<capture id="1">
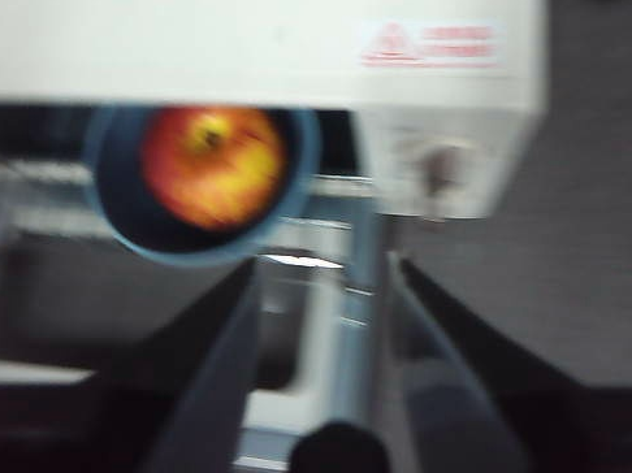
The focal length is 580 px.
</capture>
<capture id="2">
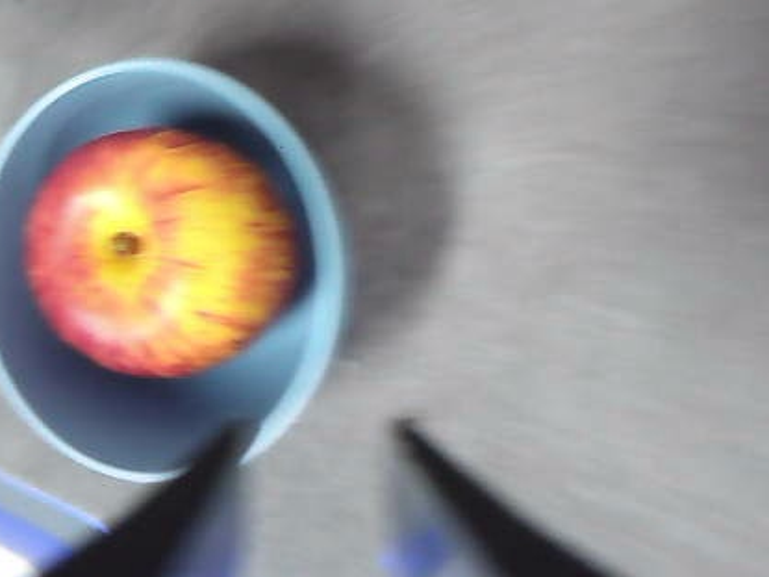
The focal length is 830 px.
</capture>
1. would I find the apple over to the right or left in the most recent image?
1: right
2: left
2
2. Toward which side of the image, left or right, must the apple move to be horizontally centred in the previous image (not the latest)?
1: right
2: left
1
